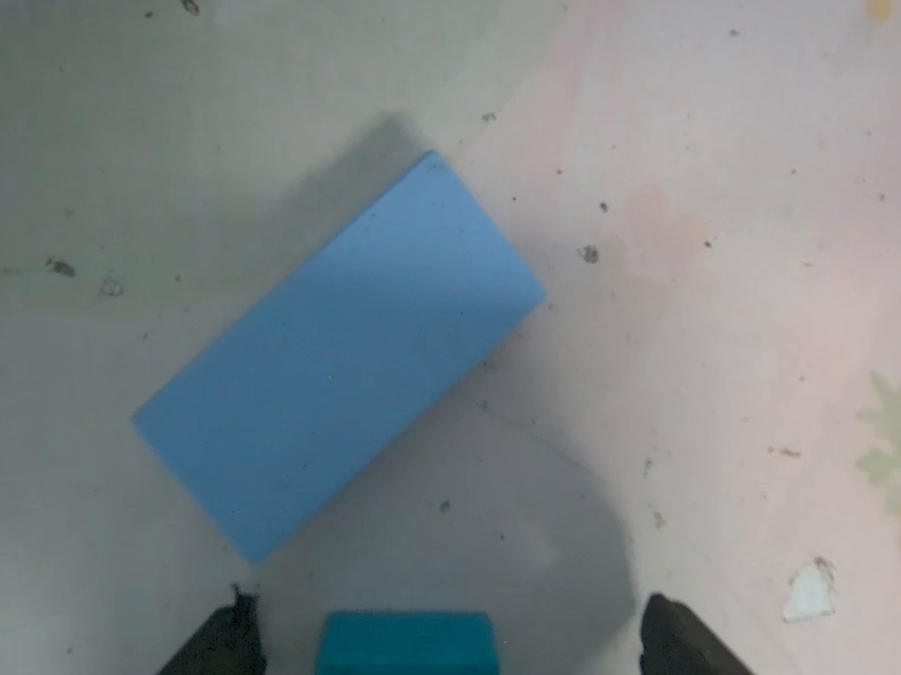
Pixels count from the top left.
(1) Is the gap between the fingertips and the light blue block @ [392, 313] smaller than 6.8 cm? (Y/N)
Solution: Y
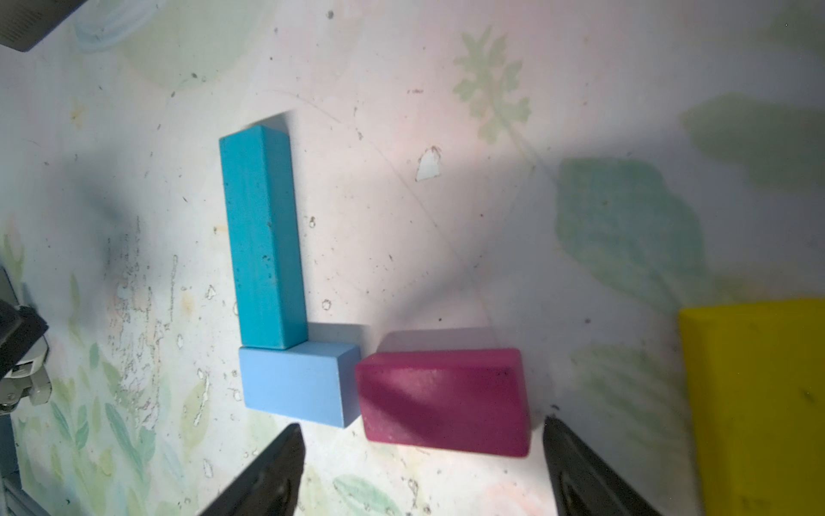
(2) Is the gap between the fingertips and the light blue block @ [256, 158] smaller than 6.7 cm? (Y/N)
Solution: N
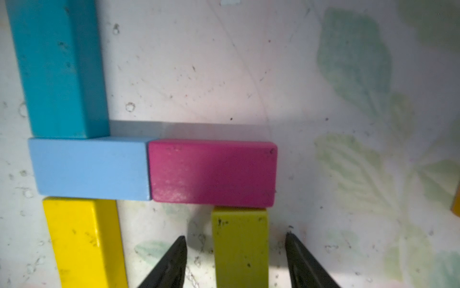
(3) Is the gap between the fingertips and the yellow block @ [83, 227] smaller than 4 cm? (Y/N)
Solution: N
